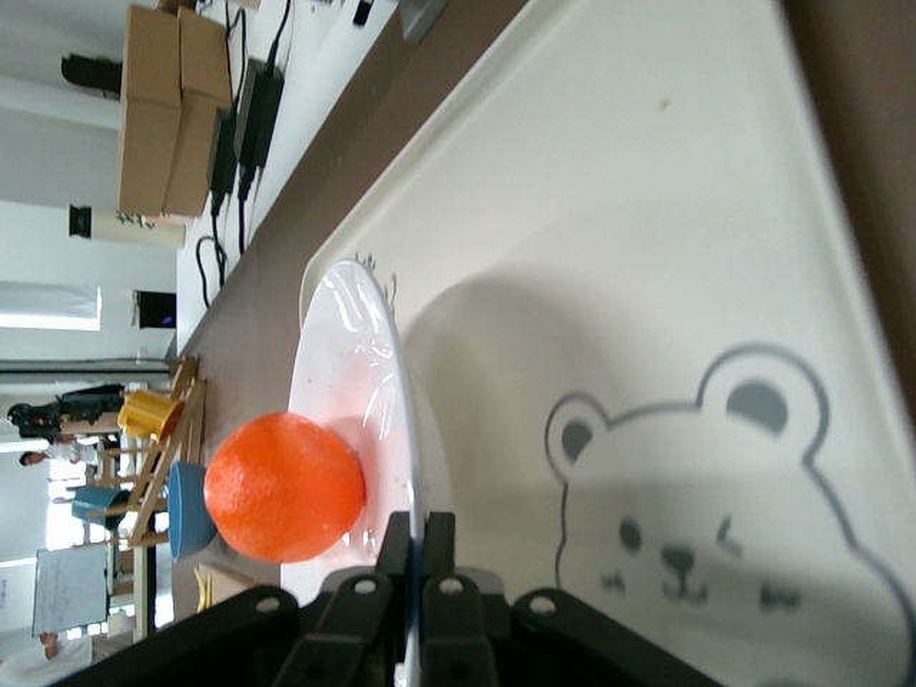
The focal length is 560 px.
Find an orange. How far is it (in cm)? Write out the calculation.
Location: (284, 490)
Opposite edges: (226, 539), (338, 438)
Apparent size = sqrt((338 - 226)^2 + (539 - 438)^2) = 151 px
True size ≈ 6.4 cm
Depth = focal length * true size / apparent size = 560 * 6.4 / 151 = 23.7 cm
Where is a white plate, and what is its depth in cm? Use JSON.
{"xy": [351, 387], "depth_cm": 26.3}
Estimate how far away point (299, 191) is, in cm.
48.2
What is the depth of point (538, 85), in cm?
22.4
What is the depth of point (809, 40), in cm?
14.0
